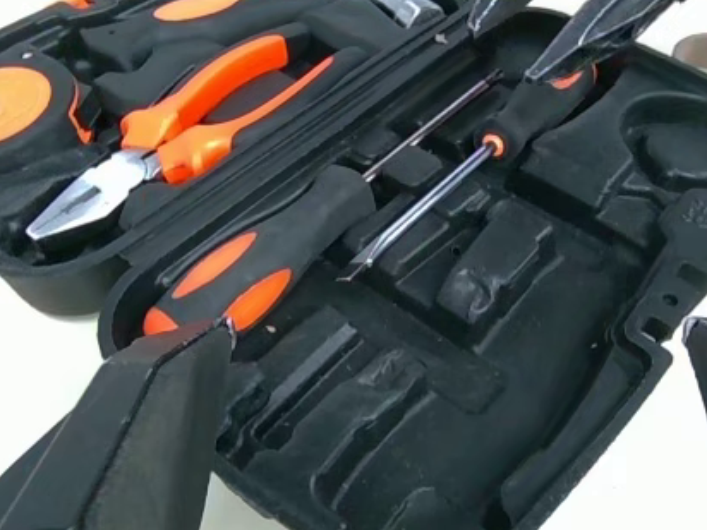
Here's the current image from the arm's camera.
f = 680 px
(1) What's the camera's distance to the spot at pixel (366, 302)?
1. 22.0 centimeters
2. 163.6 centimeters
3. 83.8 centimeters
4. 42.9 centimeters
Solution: 1
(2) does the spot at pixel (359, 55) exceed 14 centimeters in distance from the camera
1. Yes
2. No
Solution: 1
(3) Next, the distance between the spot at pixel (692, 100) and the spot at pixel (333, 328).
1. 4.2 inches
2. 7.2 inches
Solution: 2
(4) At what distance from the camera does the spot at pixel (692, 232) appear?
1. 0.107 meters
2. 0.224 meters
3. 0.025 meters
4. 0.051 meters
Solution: 2
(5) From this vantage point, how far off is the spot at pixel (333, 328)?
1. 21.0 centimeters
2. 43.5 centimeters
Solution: 1
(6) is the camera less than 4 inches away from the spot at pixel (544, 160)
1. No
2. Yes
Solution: 1
